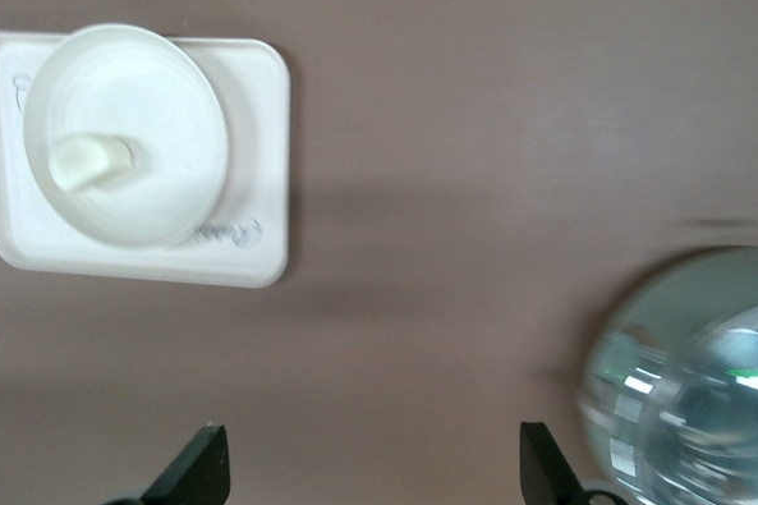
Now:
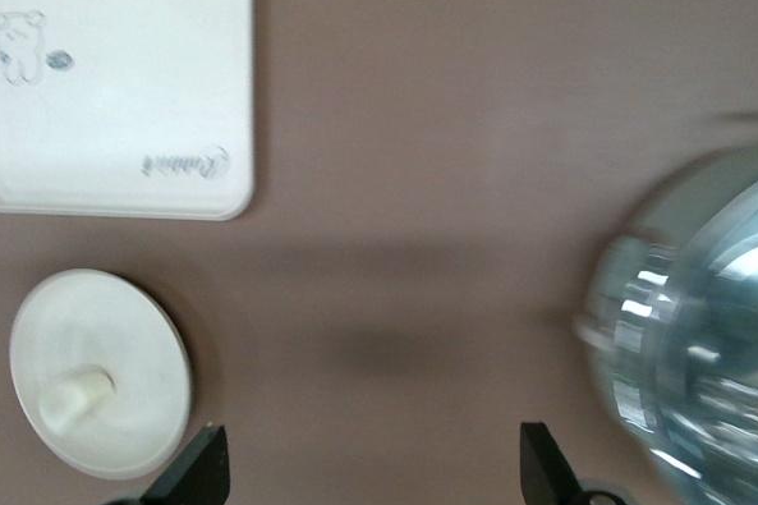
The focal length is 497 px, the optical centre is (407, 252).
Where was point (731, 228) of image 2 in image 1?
[708, 346]
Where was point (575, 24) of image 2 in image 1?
[579, 137]
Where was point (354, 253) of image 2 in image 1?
[379, 319]
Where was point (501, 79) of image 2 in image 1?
[515, 178]
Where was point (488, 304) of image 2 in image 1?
[497, 365]
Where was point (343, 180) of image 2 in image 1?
[370, 256]
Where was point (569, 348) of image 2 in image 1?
[563, 401]
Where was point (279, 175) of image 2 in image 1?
[310, 248]
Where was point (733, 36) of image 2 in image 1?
[704, 157]
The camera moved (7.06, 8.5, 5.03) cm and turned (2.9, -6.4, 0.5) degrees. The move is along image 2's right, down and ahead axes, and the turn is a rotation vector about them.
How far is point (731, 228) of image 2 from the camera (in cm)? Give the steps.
In image 1: (708, 346)
Lens distortion: small
With the camera's turn undone = (708, 346) rotated by (-2.9, 6.4, -0.5) degrees = (795, 378)
Shift in y = 378 - 228 = 150 px
Pixels from centre = 378 - 252 = 126 px
Depth = (focal length * move down - pixels from centre * move ahead) / shift = (497 * 8.5 - 126 * 5.03) / 150 = (4224.5 - 633.78) / 150 = 3590.72 / 150 = 23.9 cm
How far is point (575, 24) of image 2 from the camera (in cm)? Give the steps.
In image 1: (579, 137)
Lens distortion: small
With the camera's turn undone = (579, 137) rotated by (-2.9, 6.4, -0.5) degrees = (641, 157)
Shift in y = 157 - 24 = 133 px
Pixels from centre = 157 - 252 = -95 px
Depth = (focal length * move down - pixels from centre * move ahead) / shift = (497 * 8.5 - (-95) * 5.03) / 133 = (4224.5 - (-477.85)) / 133 = 4702.35 / 133 = 35.4 cm
